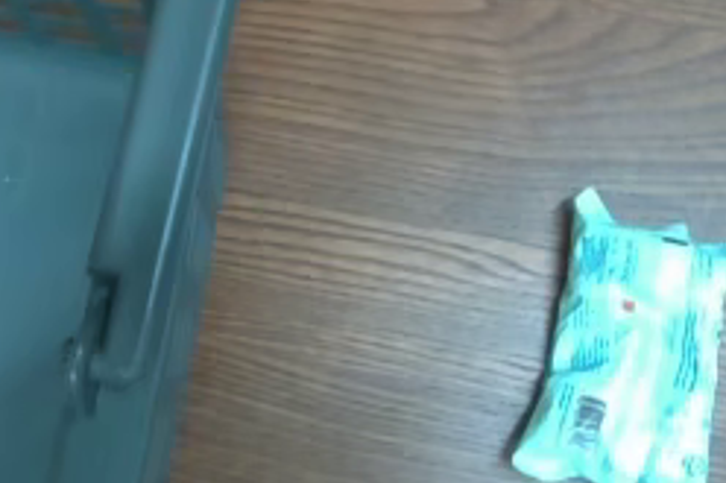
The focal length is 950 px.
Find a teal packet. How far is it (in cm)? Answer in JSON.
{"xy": [636, 382], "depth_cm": 40.2}
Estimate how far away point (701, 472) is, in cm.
39.4
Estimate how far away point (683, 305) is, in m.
0.407
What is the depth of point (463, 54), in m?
0.475
